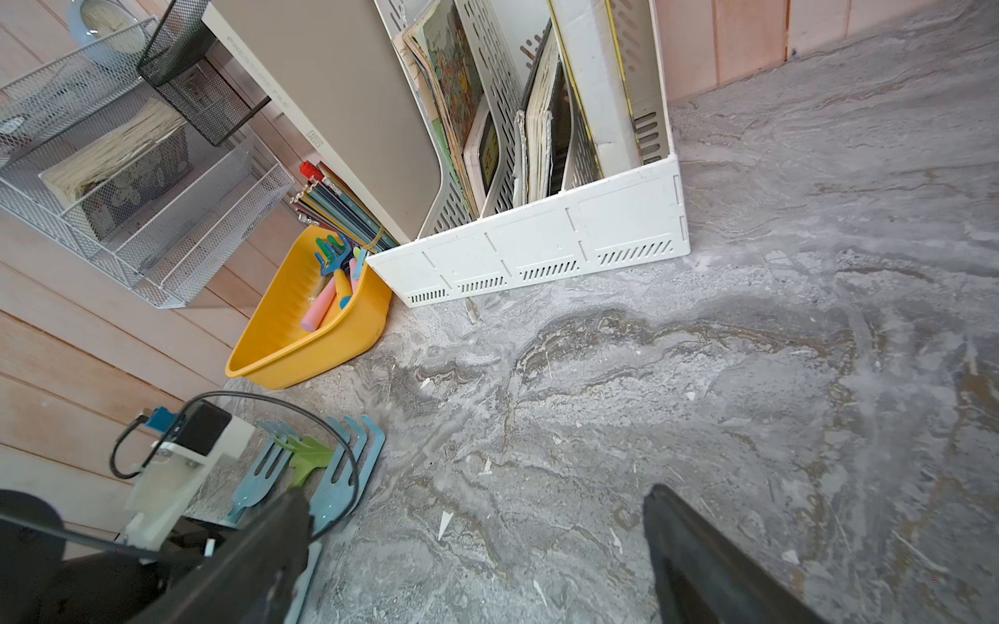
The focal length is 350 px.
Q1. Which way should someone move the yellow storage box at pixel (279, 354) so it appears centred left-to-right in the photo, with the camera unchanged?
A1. right

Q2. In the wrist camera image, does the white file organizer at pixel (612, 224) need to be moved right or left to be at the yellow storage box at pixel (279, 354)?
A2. left

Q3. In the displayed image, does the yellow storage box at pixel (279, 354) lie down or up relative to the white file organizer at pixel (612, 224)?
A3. down

